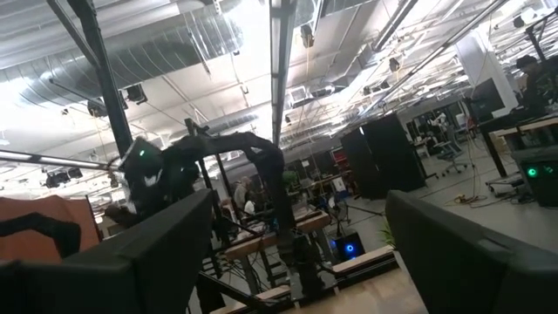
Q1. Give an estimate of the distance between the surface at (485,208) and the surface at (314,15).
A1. Approx. 10.7 ft.

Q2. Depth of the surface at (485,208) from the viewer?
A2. Approx. 12.1 ft.

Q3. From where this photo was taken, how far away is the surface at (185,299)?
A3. Approx. 0.3 ft.

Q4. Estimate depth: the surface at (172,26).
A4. Approx. 8.4 ft.

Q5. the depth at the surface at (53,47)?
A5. Approx. 7.9 ft.

